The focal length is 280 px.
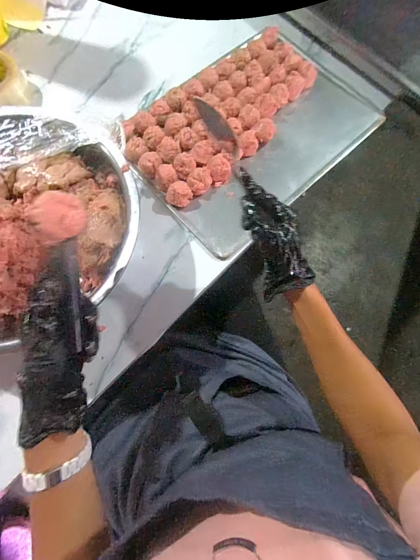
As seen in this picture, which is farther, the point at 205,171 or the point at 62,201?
the point at 205,171

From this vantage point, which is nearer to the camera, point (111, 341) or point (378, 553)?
point (378, 553)

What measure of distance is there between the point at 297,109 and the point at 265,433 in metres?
0.58

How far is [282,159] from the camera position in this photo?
54.0cm

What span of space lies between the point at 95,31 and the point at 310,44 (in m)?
0.46

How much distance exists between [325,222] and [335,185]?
0.523ft

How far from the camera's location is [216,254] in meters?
0.48

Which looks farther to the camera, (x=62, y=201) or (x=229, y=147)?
(x=229, y=147)

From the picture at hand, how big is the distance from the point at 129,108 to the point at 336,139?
414mm

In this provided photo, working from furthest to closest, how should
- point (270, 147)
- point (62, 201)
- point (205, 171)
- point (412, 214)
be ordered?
1. point (412, 214)
2. point (270, 147)
3. point (205, 171)
4. point (62, 201)

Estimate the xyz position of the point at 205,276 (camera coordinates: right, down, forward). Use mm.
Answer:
(-8, -6, 470)

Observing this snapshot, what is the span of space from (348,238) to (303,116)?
79.4cm

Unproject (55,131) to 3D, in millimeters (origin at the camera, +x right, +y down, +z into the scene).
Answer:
(-228, -219, 414)

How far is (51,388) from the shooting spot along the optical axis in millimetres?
247

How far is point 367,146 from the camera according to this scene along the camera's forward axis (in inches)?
44.93

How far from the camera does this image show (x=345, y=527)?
0.607 ft

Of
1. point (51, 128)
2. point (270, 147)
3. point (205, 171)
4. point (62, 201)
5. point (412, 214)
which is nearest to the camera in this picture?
point (62, 201)

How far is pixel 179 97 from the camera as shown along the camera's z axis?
0.53 metres

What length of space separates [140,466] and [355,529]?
0.30 metres

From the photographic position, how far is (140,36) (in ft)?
1.96

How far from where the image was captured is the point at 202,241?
48.3 centimetres

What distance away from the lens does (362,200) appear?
1177mm

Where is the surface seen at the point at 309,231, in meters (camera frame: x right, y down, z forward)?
(0.458, -0.226, 1.300)
